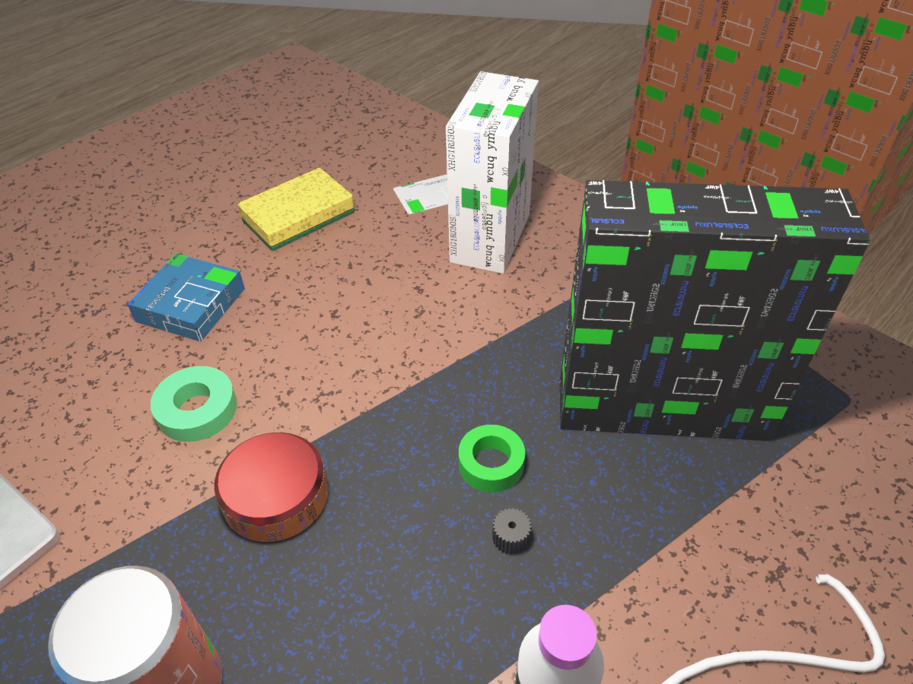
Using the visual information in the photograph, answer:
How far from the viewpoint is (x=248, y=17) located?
2.731 metres

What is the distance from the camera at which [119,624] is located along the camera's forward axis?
44.1 cm

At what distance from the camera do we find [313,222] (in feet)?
2.762

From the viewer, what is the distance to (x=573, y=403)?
0.636 metres

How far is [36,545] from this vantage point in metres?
0.584

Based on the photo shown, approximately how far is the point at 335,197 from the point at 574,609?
22.44 inches

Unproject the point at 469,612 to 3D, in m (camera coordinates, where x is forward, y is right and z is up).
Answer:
(0.555, 0.009, -0.196)

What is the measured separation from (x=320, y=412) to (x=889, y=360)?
52.6 centimetres

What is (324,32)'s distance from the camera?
2.643m

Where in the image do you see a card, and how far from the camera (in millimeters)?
[423, 194], 894 millimeters

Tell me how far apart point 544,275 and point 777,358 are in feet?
0.921

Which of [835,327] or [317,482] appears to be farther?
[835,327]

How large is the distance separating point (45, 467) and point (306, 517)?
0.240 m

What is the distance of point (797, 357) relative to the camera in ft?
1.882

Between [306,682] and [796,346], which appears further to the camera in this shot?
[796,346]

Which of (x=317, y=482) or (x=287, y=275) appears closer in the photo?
(x=317, y=482)

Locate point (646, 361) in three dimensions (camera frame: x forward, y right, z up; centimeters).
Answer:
(59.0, 14.6, -1.5)

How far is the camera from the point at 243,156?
954 millimetres
